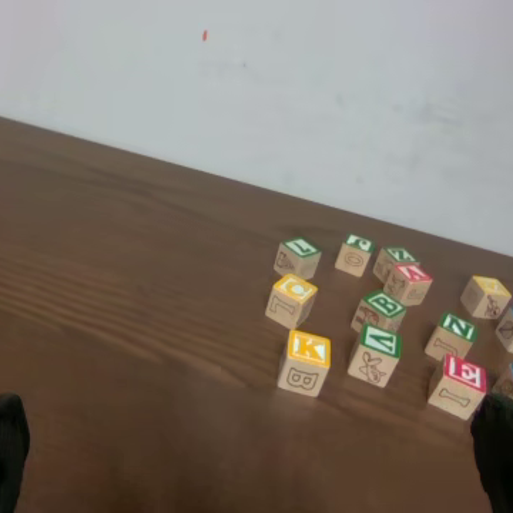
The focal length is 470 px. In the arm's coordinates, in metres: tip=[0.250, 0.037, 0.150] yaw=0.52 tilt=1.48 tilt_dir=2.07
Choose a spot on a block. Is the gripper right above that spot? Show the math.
Block: pixel (458, 389)
Where the gripper would land: below the picture
Offset right in the picture: about 0.185 m
Offset up in the picture: about 0.168 m
Picture right, in the arm's axes = (cos(yaw), sin(yaw)) = (cos(0.52), sin(0.52)) = (0.868, 0.497)
Picture up, in the arm's axes = (-sin(yaw), cos(yaw)) = (-0.497, 0.868)
Move = offset right * picture right + offset up * picture up = 0.185 * (0.868, 0.497) + 0.168 * (-0.497, 0.868) = (0.077, 0.238) m
Goal = tip + move = (0.250, 0.037) + (0.077, 0.238) = (0.327, 0.275) m
Distance to move = sqrt(0.077^2 + 0.238^2) = 0.250 m
Lined up (within 0.02 m)? 0.250 >= 0.02, so no
